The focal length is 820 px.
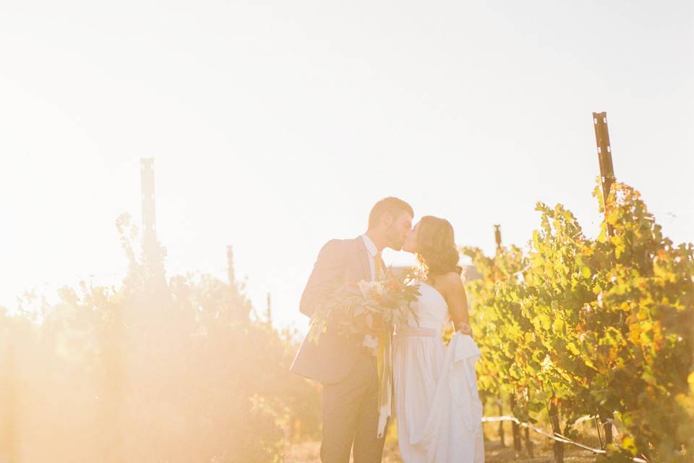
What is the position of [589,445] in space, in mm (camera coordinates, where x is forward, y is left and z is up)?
(13672, -4063, -3591)

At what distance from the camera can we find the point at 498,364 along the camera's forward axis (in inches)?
497

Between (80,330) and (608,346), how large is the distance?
20.6 ft

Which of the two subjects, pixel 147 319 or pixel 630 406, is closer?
pixel 630 406

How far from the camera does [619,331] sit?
22.4 ft

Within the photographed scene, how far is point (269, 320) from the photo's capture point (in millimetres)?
22906

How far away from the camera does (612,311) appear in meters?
7.35

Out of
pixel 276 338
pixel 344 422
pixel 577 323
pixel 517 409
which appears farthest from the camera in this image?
pixel 276 338

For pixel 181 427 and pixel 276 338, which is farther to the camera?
pixel 276 338

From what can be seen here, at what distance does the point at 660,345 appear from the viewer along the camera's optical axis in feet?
19.3

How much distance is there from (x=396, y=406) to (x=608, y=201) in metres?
2.71

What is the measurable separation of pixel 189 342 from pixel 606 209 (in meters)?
5.86

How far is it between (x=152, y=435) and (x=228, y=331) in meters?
2.37

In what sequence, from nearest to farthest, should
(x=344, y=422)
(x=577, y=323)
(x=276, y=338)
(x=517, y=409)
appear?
(x=344, y=422)
(x=577, y=323)
(x=517, y=409)
(x=276, y=338)

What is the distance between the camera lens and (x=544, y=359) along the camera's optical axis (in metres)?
8.93

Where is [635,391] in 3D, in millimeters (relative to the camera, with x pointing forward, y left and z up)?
(6457, -2279, -1267)

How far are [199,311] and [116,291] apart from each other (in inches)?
65.7

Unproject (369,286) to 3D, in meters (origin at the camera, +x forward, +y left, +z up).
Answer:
(6.07, -0.16, -0.41)

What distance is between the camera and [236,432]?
11.1m

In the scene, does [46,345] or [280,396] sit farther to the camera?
[280,396]

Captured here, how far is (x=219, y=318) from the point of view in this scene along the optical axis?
12172 mm

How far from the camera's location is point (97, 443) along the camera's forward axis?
9.53 meters

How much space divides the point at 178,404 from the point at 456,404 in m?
5.04
